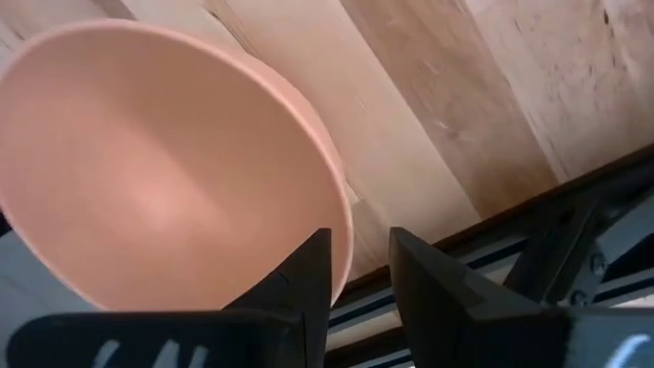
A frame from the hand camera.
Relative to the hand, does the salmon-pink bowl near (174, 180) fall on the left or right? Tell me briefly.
Left!
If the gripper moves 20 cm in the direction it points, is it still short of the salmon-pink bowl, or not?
no
